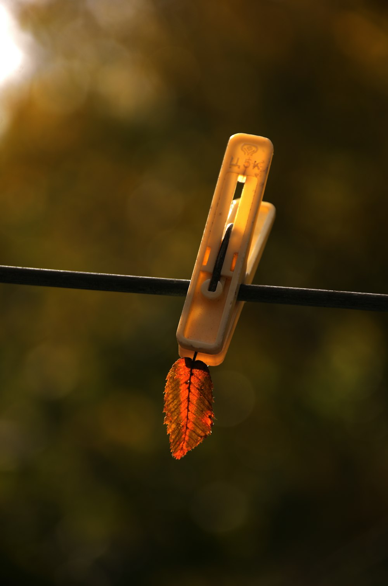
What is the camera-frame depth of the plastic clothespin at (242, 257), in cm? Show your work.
Edge pixels: (264, 137), (202, 362)
Actual size across the view: about 7.7 cm
Size in pixels = sqrt((264 - 202)^2 + (362 - 137)^2) = 233 px
Focal length: about 2580 px
Depth = focal length * actual size / size in pixels = 2580 * 7.7 / 233 = 85.3 cm
